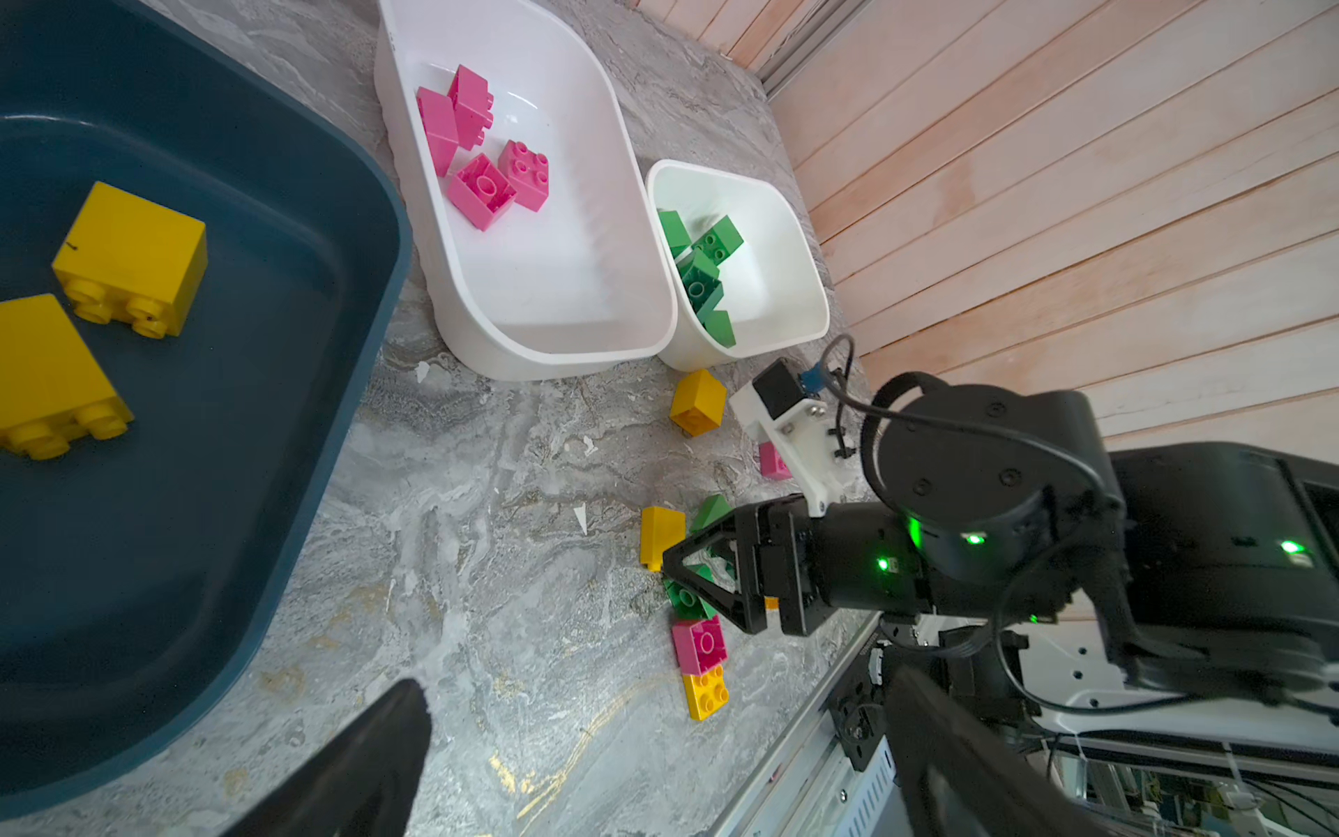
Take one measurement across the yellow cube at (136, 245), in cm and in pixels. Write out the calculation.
Real size ≈ 4.9 cm
Endpoints: (106, 322), (153, 203)
Size in pixels = √((153 - 106)² + (322 - 203)²) = 128 px
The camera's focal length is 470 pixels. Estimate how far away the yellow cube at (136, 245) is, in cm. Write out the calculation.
Depth = focal length × real size / size in pixels = 470 × 4.9 / 128 = 18.0 cm
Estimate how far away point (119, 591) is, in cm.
17.9
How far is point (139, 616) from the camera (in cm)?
18.0
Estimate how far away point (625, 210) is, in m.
0.359
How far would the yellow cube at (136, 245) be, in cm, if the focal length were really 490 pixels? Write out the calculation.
Depth = focal length × real size / size in pixels = 490 × 4.9 / 128 = 18.8 cm
